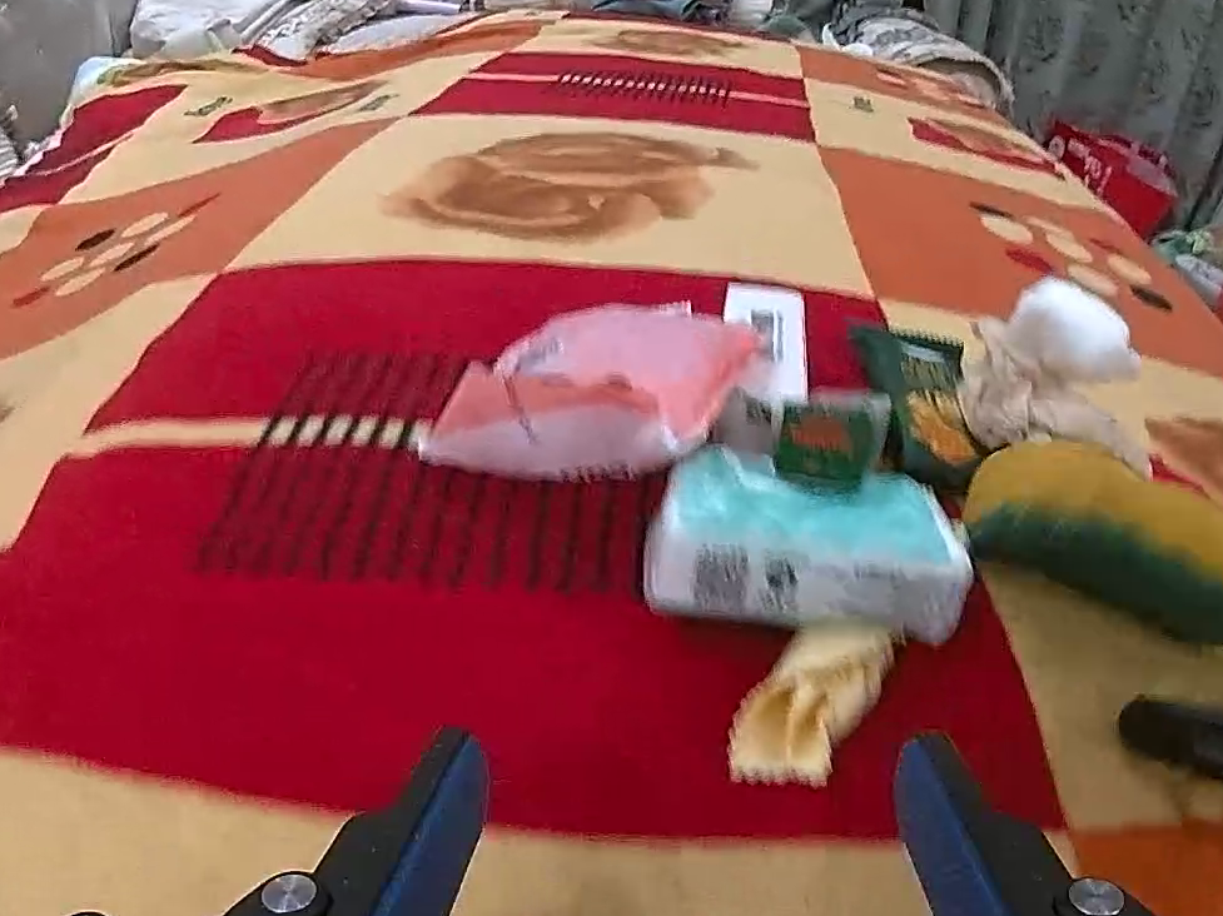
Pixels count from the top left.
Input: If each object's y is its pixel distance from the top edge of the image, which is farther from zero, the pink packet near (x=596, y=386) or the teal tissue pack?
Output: the teal tissue pack
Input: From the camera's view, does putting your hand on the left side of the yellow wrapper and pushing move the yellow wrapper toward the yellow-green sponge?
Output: yes
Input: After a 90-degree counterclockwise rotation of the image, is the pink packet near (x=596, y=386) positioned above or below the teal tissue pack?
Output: below
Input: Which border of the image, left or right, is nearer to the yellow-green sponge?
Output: right
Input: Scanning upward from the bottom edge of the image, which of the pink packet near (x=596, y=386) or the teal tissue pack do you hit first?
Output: the teal tissue pack
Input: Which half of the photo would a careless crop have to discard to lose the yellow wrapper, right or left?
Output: right
